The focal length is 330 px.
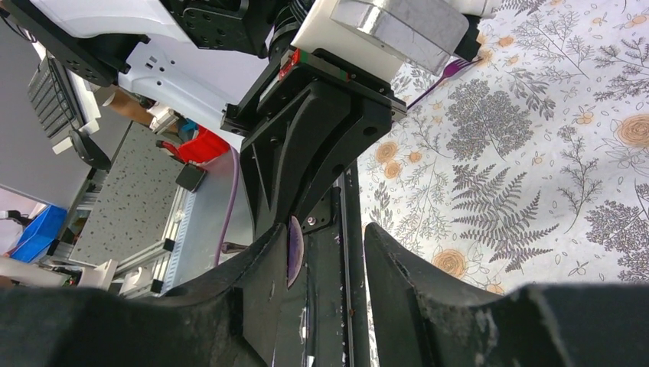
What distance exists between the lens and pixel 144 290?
2.530ft

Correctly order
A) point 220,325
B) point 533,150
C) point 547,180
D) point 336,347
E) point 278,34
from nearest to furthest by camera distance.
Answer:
point 220,325 → point 278,34 → point 547,180 → point 533,150 → point 336,347

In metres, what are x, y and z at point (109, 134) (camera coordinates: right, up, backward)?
(-1.527, 0.366, -2.291)

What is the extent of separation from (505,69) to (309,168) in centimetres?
41.2

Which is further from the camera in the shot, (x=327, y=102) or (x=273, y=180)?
(x=273, y=180)

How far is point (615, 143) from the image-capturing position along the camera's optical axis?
340 millimetres

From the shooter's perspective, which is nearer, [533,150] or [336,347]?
[533,150]

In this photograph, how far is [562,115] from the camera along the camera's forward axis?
1.270 ft

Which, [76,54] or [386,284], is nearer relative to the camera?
[386,284]

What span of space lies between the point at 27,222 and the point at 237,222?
9.009ft

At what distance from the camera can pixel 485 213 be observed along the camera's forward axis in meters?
0.389

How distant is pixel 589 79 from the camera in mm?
388

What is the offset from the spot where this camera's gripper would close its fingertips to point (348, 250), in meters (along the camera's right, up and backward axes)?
(0.032, -0.075, -0.341)

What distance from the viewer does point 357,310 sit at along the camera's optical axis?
43.5 centimetres

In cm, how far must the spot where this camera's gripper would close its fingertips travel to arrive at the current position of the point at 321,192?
5.7

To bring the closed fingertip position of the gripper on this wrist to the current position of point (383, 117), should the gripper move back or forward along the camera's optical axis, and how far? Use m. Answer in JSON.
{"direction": "forward", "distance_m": 0.027}

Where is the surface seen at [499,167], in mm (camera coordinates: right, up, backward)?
(212, 25, -406)

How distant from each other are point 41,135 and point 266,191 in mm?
2376

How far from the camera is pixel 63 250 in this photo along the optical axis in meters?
1.786

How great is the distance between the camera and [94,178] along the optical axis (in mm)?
2068

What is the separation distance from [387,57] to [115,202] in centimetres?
234.3

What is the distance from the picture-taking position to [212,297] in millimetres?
66

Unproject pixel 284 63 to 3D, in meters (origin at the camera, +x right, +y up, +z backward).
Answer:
(-0.021, 0.060, -0.160)

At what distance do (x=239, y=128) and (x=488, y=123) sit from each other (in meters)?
0.358

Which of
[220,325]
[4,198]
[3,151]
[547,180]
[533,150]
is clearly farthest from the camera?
[4,198]

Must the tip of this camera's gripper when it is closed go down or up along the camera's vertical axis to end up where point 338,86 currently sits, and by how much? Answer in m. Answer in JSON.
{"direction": "up", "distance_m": 0.068}

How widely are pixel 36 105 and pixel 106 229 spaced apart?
1.347 meters
